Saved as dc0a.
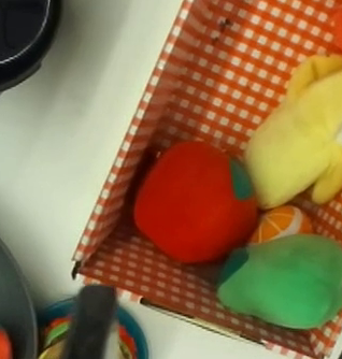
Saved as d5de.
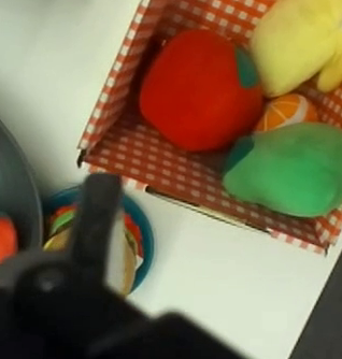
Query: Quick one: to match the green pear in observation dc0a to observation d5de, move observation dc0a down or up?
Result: up
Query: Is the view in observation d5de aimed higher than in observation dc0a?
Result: no
